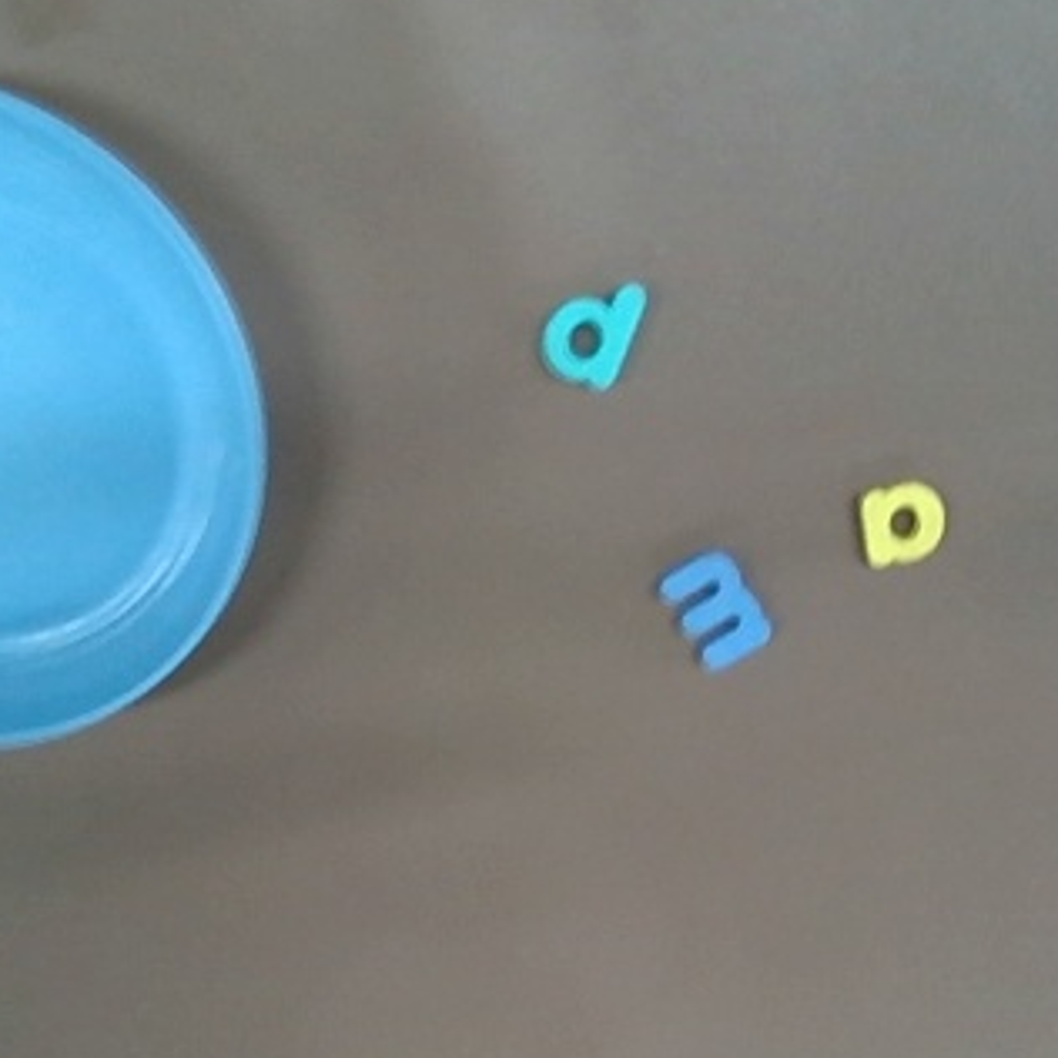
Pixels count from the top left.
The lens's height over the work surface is sixteen inches.
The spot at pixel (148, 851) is zero inches above the work surface.
